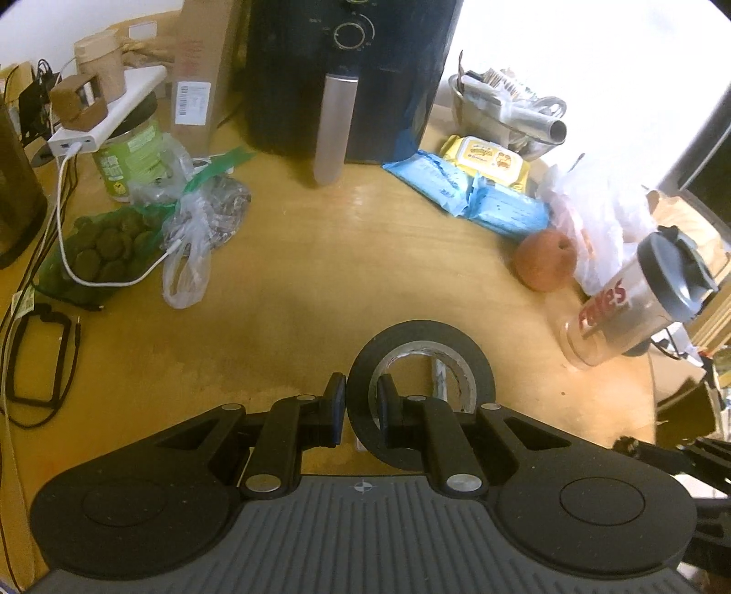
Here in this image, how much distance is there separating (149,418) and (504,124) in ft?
1.849

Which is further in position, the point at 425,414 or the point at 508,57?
the point at 508,57

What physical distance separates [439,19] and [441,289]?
1.025ft

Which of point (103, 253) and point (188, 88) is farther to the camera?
point (188, 88)

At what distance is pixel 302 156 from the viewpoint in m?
0.426

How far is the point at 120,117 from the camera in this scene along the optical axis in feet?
0.802

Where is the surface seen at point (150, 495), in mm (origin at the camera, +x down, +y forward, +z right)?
(37, 49, -42)

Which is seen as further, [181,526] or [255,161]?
[255,161]

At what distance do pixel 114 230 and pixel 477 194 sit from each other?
438 mm

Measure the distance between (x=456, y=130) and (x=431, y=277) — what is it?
0.359 metres

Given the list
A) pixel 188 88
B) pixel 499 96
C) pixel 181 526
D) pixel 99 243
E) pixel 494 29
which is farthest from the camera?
pixel 494 29

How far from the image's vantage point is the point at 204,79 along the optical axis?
0.955 feet

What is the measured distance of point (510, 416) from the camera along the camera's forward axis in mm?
88

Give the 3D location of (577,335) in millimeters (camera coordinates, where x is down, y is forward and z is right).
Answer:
(35, 333, 245)

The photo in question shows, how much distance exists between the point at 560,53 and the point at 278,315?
28.70 inches

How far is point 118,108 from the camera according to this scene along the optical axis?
0.237m

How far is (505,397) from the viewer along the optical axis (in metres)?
0.315

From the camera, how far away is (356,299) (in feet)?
1.115

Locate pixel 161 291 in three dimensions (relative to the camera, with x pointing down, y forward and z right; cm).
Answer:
(-1.3, 30.0, -20.2)

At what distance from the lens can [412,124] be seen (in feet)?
1.339

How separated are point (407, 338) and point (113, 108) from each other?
35.7cm

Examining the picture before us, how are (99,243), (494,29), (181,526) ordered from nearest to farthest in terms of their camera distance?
(181,526) → (99,243) → (494,29)

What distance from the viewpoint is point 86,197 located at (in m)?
0.339
